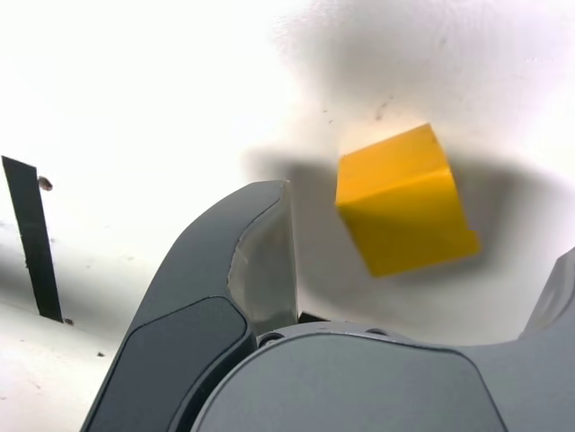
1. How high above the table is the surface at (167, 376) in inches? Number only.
4.7
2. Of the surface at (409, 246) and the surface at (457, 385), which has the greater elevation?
surface at (457, 385)
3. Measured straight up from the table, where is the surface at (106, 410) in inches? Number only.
4.9
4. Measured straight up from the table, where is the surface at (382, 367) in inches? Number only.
4.5
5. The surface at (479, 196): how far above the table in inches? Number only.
0.0
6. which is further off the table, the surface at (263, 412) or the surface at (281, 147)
surface at (263, 412)
